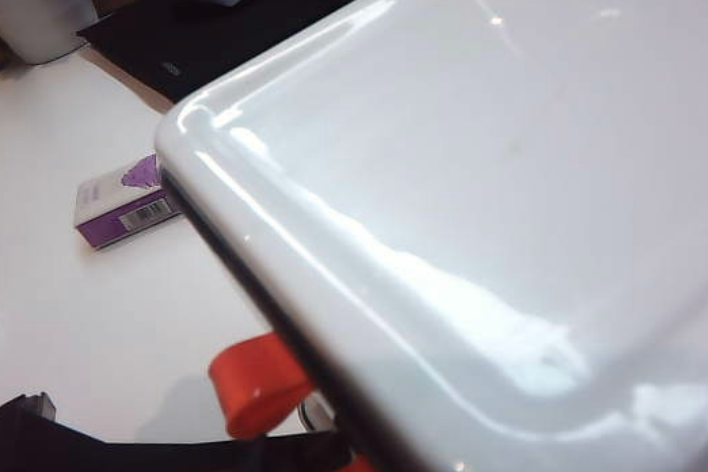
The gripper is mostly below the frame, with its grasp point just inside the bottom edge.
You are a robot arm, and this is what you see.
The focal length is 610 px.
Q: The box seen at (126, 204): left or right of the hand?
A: Left
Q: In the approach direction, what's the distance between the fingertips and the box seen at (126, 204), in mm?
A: 282 millimetres
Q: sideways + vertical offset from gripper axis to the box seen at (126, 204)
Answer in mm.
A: Left by 133 millimetres / down by 117 millimetres
